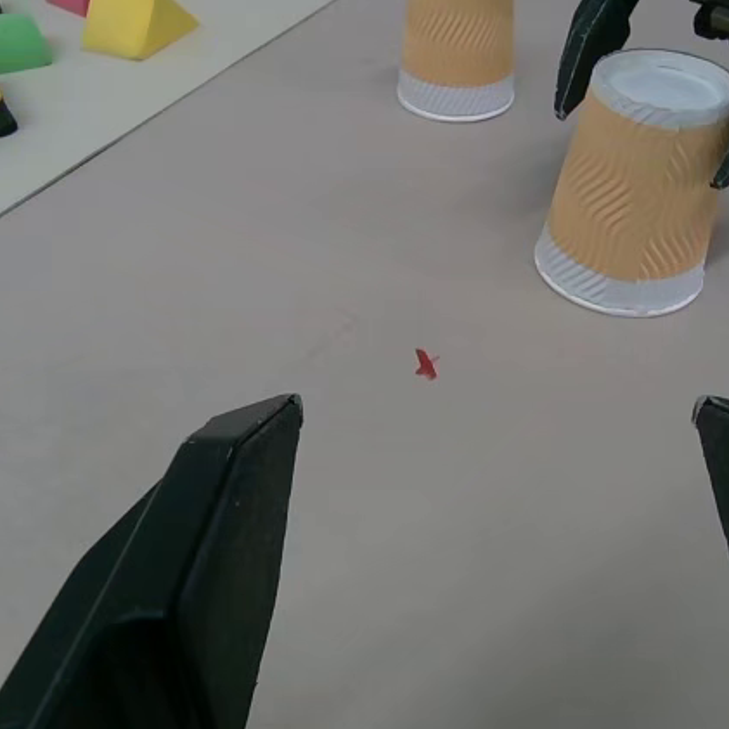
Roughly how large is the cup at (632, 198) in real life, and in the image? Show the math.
Actual size ≈ 10.4 cm
Opposite edges: (610, 312), (661, 50)
Apparent size = √((661 - 610)² + (312 - 50)²) = 267 px
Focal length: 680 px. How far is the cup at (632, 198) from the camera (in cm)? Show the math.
Depth = focal length × actual size / apparent size = 680 × 10.4 / 267 = 26.5 cm
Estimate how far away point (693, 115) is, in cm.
24.2
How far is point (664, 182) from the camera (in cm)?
25.9
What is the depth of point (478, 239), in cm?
32.0
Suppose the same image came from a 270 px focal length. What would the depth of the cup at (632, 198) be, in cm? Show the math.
Depth = focal length × actual size / apparent size = 270 × 10.4 / 267 = 10.5 cm
